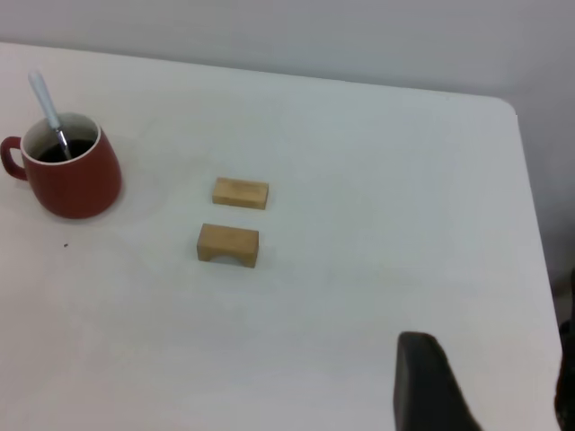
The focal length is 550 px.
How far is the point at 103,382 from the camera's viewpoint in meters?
0.486

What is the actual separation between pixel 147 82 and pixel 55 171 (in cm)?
25.6

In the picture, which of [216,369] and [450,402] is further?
[216,369]

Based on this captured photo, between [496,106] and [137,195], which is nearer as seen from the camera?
[137,195]

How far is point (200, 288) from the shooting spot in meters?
0.550

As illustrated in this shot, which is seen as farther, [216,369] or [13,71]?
[13,71]

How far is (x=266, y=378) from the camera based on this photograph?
49.7 centimetres

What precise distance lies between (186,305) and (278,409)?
13.5 cm

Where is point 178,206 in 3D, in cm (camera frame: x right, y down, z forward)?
(-11.7, -1.6, 61.3)

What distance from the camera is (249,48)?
748 mm

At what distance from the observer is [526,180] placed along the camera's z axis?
2.214ft

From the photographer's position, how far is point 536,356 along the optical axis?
53.0 centimetres

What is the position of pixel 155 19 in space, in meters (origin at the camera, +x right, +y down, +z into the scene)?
(-0.168, -0.268, 0.732)

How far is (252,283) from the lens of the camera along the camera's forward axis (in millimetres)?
558

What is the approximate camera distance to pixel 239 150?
26.48 inches

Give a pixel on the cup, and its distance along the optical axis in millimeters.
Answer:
[73,179], 542 millimeters

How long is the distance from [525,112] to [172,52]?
0.502 meters

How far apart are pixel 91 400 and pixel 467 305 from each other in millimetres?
369
